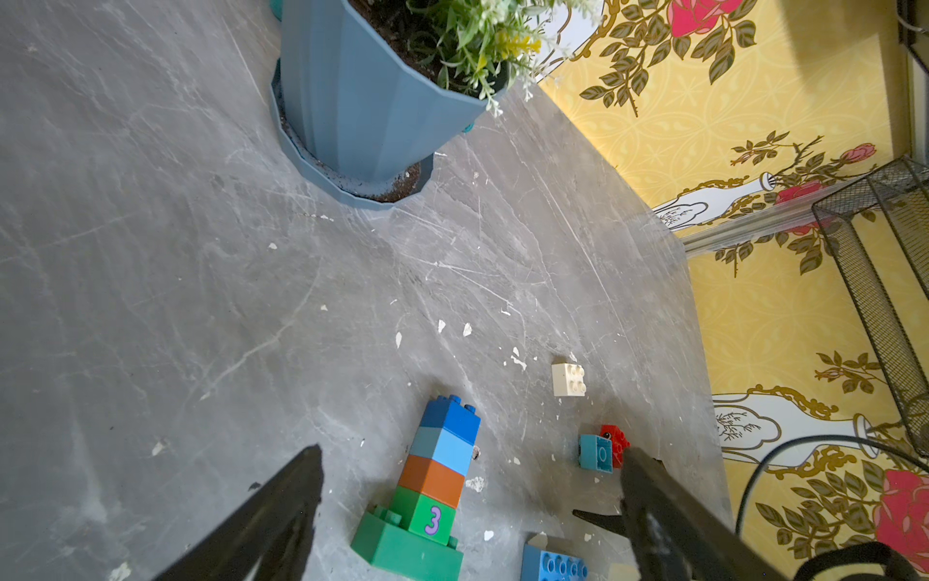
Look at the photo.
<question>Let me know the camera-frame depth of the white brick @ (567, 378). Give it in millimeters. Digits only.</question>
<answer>350</answer>
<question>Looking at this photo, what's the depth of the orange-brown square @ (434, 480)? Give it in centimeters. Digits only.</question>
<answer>21.1</answer>
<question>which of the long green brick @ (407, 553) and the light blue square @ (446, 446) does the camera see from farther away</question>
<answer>light blue square</answer>
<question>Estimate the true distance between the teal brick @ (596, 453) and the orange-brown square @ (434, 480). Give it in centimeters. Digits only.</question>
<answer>21.1</answer>
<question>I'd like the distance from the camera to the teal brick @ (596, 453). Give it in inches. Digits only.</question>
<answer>13.5</answer>
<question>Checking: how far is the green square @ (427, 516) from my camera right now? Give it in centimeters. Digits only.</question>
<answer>20.1</answer>
